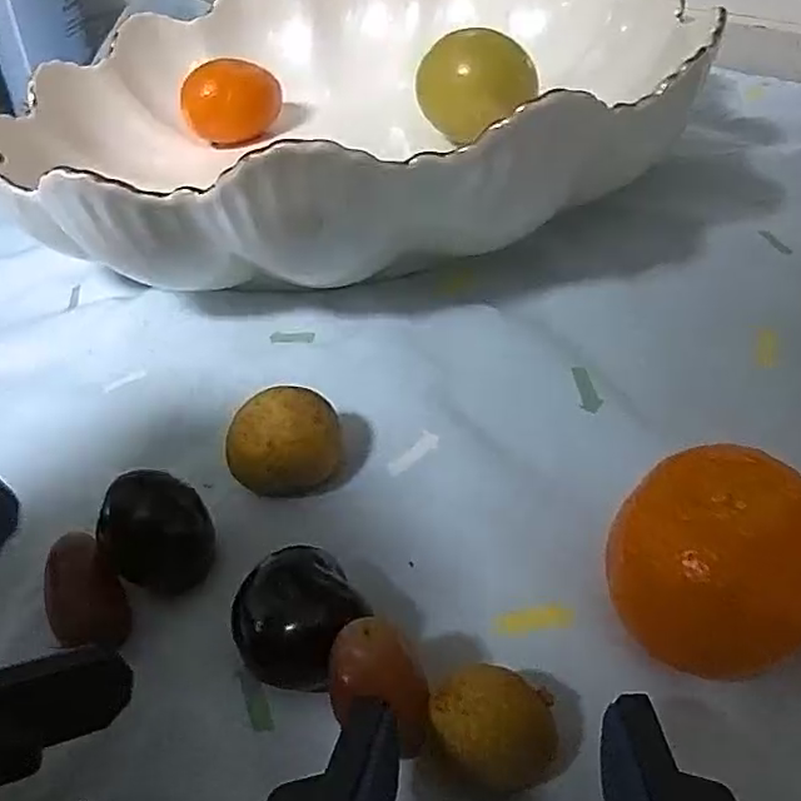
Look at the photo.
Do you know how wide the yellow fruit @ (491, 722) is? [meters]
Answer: Approximately 0.024 meters.
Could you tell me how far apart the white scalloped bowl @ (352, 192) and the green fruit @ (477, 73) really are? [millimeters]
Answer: 127 millimeters or so.
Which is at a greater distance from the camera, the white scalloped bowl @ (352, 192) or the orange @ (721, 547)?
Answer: It would be the white scalloped bowl.
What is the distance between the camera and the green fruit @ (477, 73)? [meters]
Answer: 0.253 meters from the camera.
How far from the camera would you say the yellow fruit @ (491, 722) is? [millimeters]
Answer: Depth: 123 millimeters.
